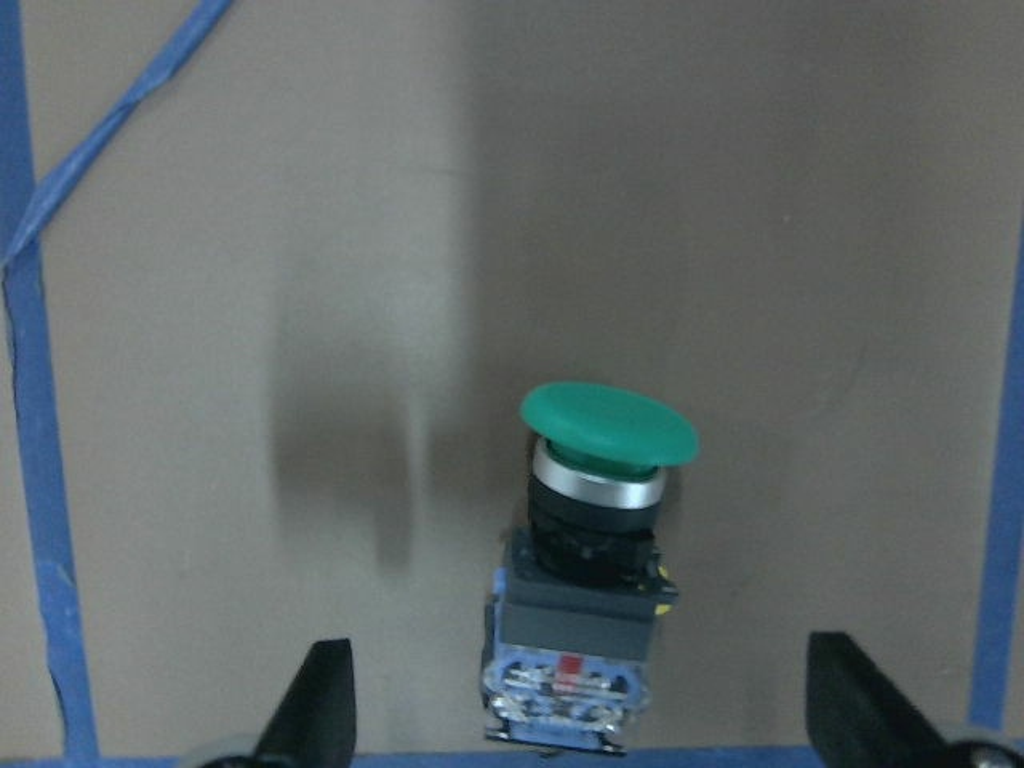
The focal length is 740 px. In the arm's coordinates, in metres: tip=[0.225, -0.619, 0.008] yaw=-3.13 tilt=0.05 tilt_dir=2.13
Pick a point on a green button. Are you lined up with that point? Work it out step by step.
Green button: at (596, 552)
Where the gripper would land: (573, 647)
Gap right in the picture ≈ 0.005 m
Gap up in the picture ≈ 0.021 m
Picture right, in the arm's axes = (cos(yaw), sin(yaw)) = (cos(-3.13), sin(-3.13)) = (-1.000, -0.012)
Picture up, in the arm's axes = (-sin(yaw), cos(yaw)) = (0.012, -1.000)
Move = gap right · picture right + gap up · picture up = 0.005 · (-1.000, -0.012) + 0.021 · (0.012, -1.000) = (-0.005, -0.021) m
New position = tip + move = (0.225, -0.619) + (-0.005, -0.021) = (0.220, -0.640) m
Distance to move = √((-0.005)² + (-0.021)²) = 0.022 m
Lined up (within 0.02 m)? 0.022 ≥ 0.02, so no
